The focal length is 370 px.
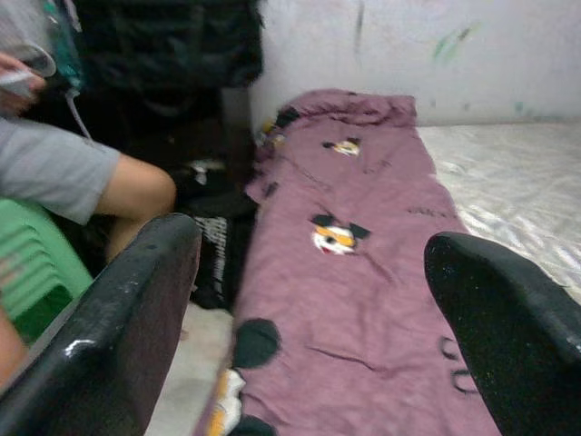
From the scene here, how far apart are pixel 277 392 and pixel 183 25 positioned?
81.3cm

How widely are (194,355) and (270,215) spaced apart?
442 millimetres

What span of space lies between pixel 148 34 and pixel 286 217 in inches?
21.50

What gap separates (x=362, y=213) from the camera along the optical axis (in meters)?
0.794

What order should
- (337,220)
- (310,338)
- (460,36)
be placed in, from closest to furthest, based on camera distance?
1. (310,338)
2. (337,220)
3. (460,36)

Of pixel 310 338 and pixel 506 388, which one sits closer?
pixel 506 388

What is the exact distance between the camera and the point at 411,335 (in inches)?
19.93

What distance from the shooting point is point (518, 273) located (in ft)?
0.231

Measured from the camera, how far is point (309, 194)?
87.3 centimetres

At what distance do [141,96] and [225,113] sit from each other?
0.214 m

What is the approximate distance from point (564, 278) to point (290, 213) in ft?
1.715

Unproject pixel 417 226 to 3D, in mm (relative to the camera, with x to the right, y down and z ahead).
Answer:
(250, 19, 735)

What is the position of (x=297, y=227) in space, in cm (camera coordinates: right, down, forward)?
(0.9, 2.2, 77.1)

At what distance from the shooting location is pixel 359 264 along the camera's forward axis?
65.5cm

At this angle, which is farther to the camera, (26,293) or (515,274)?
(26,293)

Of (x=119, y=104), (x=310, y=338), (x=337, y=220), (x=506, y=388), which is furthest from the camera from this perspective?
(x=119, y=104)

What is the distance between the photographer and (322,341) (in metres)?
0.518

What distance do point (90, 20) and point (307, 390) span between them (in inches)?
36.48

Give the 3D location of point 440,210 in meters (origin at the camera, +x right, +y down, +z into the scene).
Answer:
(0.318, -0.015, 0.784)

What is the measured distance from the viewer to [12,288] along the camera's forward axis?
0.680 m

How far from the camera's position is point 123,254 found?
0.073m

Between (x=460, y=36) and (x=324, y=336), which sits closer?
(x=324, y=336)

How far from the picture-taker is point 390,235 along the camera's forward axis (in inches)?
28.21
